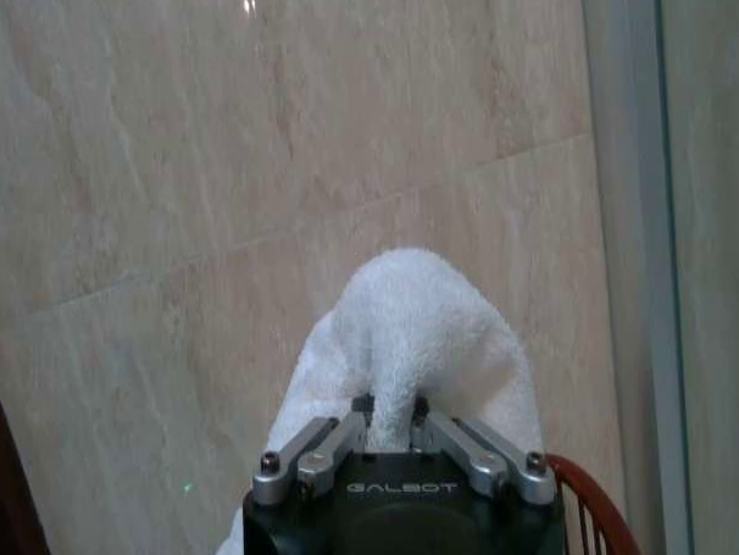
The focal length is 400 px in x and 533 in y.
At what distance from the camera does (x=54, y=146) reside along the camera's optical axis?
0.930 feet

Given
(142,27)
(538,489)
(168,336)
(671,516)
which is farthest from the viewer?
(671,516)

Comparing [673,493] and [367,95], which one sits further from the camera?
[673,493]

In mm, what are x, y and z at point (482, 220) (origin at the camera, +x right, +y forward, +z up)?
(94, 327, 36)

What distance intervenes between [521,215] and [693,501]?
0.277 meters

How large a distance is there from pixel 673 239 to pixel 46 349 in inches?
19.48

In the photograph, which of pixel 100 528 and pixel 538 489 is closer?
pixel 538 489

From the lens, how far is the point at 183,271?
1.004 ft

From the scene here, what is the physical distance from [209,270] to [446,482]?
23.7cm

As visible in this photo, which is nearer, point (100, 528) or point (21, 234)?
point (21, 234)

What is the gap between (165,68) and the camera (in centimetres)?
28.5

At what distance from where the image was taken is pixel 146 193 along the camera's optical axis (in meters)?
0.295

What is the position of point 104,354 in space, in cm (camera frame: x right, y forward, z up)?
(-21.0, 30.7, -4.5)

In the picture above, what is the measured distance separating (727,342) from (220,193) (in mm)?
461

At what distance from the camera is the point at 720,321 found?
14.10 inches

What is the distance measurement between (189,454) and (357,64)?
27.4 cm

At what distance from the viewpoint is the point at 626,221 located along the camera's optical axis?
0.314 m

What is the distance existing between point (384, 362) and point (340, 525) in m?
0.068

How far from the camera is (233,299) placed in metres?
0.313

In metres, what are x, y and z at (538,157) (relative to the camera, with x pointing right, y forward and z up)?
(0.140, 0.326, 0.075)

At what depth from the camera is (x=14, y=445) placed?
1.003 ft

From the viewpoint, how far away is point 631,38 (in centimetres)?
28.5

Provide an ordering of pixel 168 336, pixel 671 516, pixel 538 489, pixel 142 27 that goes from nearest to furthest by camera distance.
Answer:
1. pixel 538 489
2. pixel 142 27
3. pixel 168 336
4. pixel 671 516
